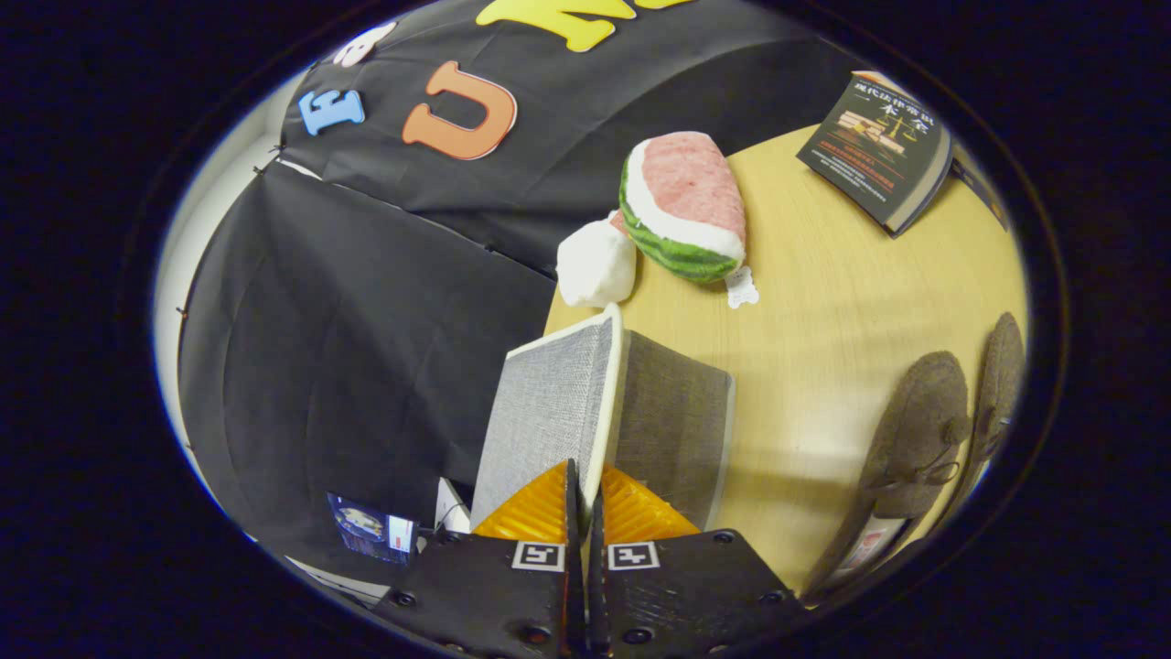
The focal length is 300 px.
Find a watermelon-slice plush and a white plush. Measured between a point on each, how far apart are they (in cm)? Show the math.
Watermelon-slice plush: at (681, 202), depth ~ 27.5 cm
White plush: at (596, 253), depth ~ 41.2 cm
Difference across the image ~ 9.3 cm
Depth difference = 41.2 - 27.5 = 13.7 cm
Straight-line distance = sqrt(difference across the image**2 + depth difference**2) = sqrt(9.3**2 + 13.7**2) = 16.6 cm
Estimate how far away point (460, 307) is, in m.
0.935
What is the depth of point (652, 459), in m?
0.165
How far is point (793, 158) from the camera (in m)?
0.285
